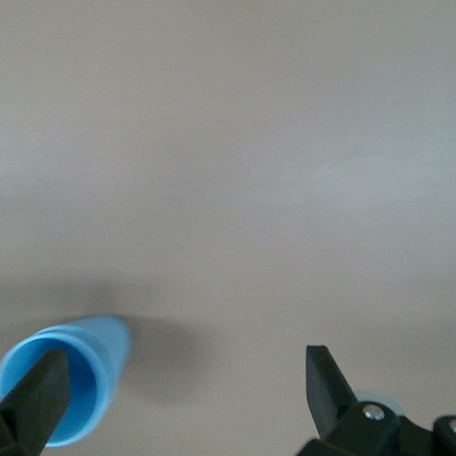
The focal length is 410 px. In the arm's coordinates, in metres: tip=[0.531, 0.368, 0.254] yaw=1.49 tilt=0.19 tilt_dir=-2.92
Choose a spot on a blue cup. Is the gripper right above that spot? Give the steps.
Blue cup: pixel (94, 341)
Going straight down, the gripper lands at: (216, 280)
Offset right in the image ~ -0.094 m
Offset up in the image ~ -0.038 m
Image right, in the arm's axes = (cos(yaw), sin(yaw)) = (cos(1.49), sin(1.49)) = (0.081, 0.997)
Image up, in the arm's axes = (-sin(yaw), cos(yaw)) = (-0.997, 0.081)
Move = offset right * image right + offset up * image up = -0.094 * (0.081, 0.997) + (-0.038) * (-0.997, 0.081) = (0.030, -0.097) m
Goal = tip + move = (0.531, 0.368) + (0.030, -0.097) = (0.561, 0.271) m
Length of the move = sqrt(0.030**2 + (-0.097)**2) = 0.102 m
Lined up (within 0.02 m)? 0.102 >= 0.02, so no
